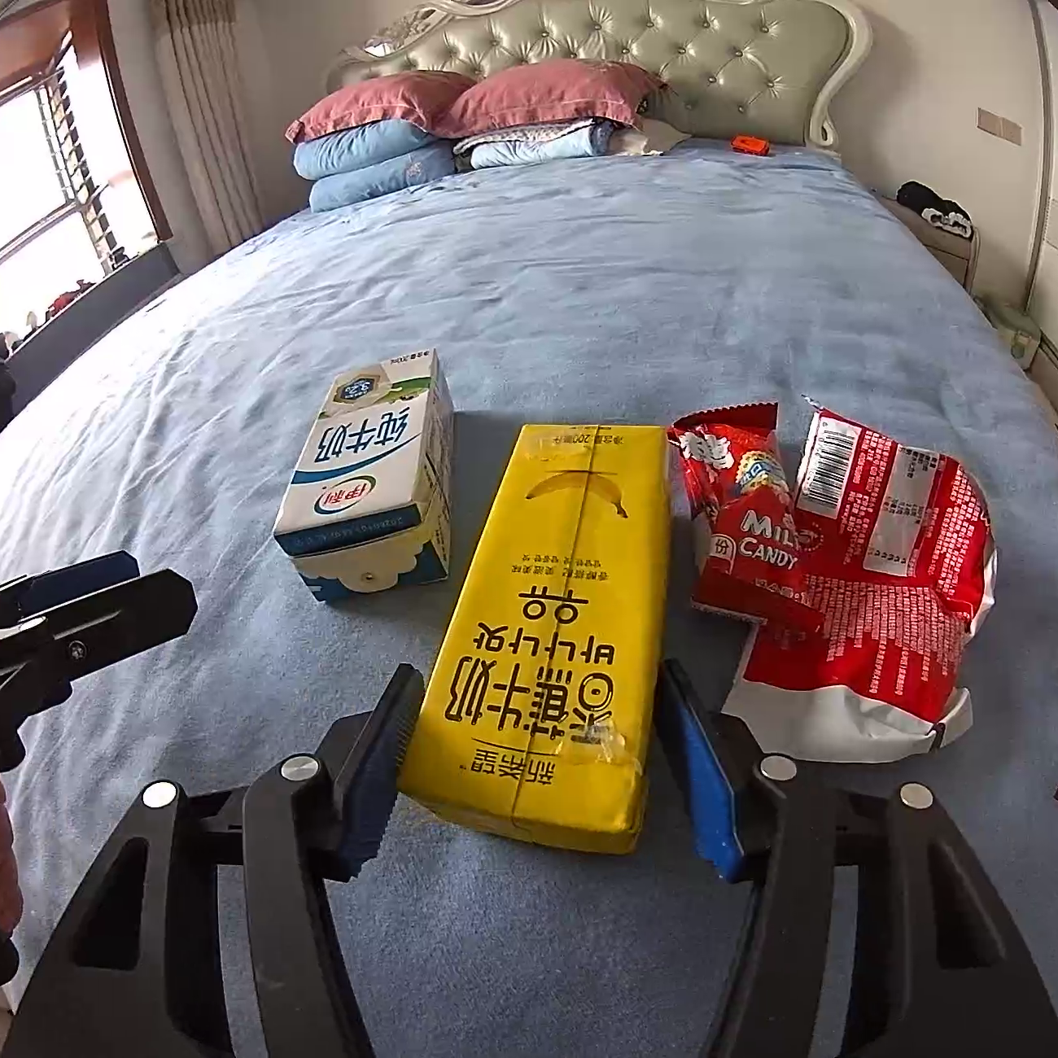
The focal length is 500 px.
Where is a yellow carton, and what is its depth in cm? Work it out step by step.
Location: (549, 619)
Opposite edges: (450, 620), (661, 644)
Span in the image = sqrt((661 - 450)^2 + (644 - 620)^2) = 212 px
True span: about 4.8 cm
Depth = focal length * true span / span in the image = 500 * 4.8 / 212 = 11.3 cm
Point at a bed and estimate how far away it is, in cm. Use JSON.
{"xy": [618, 286], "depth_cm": 33.1}
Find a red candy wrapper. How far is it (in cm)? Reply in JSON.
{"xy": [863, 587], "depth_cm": 13.5}
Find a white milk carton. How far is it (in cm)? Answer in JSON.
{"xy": [374, 489], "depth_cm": 15.0}
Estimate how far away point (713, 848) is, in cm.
6.8
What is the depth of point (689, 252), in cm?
37.0
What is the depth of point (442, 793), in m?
0.089
